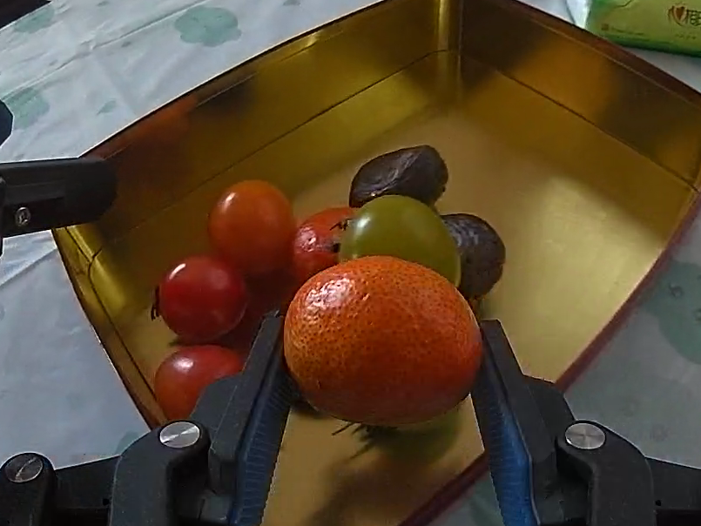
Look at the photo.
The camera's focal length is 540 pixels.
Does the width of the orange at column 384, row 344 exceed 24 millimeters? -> Yes
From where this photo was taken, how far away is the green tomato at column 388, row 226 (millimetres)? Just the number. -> 147
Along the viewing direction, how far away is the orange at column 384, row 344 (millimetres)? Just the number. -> 95
